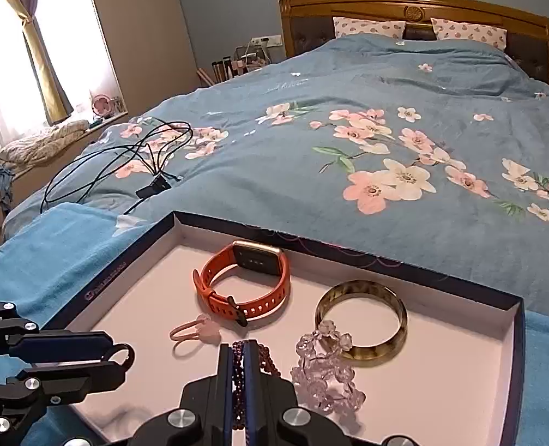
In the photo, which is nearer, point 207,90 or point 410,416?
point 410,416

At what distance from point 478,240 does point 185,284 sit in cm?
33.9

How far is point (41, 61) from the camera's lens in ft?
5.814

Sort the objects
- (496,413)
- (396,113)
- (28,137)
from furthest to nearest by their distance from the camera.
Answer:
(28,137), (396,113), (496,413)

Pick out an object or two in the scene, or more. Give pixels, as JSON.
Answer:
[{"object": "purple bracelet", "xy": [267, 357]}]

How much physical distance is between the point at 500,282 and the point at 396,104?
1.927 ft

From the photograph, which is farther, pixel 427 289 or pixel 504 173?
pixel 504 173

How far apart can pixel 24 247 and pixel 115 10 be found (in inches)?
92.92

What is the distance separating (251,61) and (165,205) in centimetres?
218.3

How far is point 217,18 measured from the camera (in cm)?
231.8

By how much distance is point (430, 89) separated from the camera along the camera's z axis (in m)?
0.995

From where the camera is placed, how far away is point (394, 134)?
2.085ft

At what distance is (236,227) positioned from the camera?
0.895 ft

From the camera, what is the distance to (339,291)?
0.228 meters

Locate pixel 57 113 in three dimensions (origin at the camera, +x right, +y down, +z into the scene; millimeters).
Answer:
(-1542, -870, 1997)

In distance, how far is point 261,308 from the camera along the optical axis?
0.715ft

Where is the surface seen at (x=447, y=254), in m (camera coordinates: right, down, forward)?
(0.204, 0.030, 0.356)

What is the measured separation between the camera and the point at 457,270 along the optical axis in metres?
0.343
